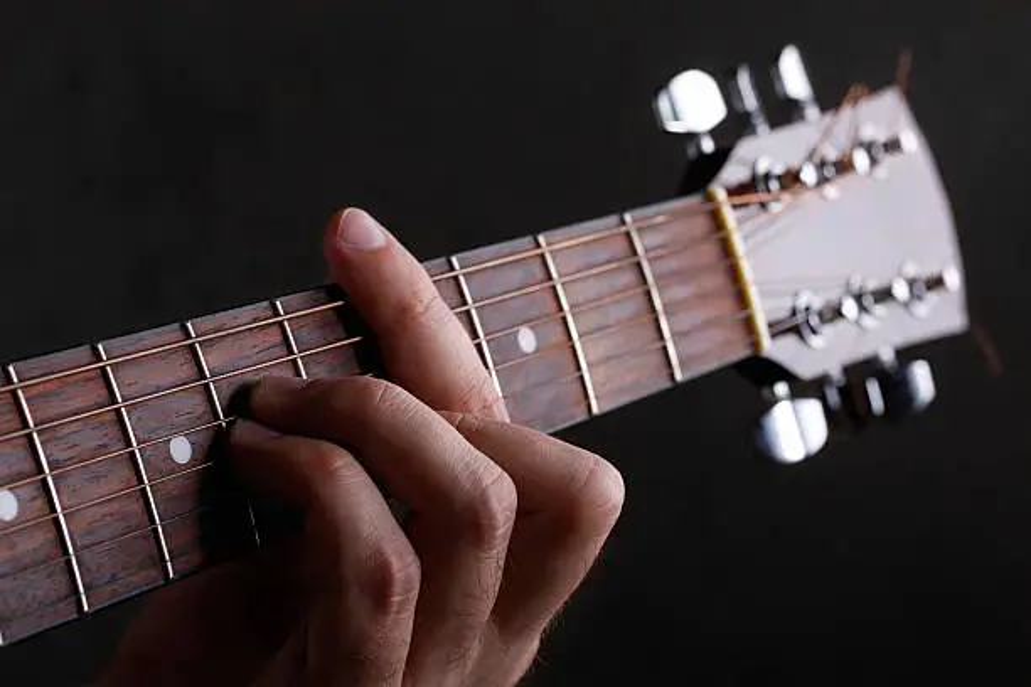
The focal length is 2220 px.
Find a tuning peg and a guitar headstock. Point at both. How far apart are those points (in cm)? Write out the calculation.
Tuning peg: pixel (693, 110), depth ≈ 57.5 cm
Guitar headstock: pixel (839, 250), depth ≈ 60.1 cm
Gap in the image plane ≈ 5.5 cm
Depth gap = 60.1 − 57.5 = 2.6 cm
Distance = √(gap in the image plane² + depth gap²) = √(5.5² + 2.6²) = 6.1 cm
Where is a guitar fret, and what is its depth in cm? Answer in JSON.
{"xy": [138, 463], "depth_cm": 46.5}
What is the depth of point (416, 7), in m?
0.710
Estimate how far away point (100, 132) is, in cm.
64.4
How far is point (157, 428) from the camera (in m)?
0.468
